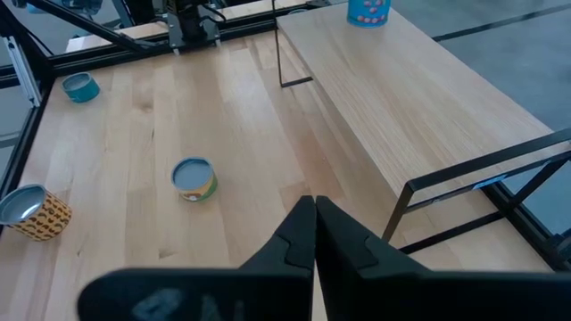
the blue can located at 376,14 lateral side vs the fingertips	right
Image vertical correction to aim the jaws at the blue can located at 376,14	up
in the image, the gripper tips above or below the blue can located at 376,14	below
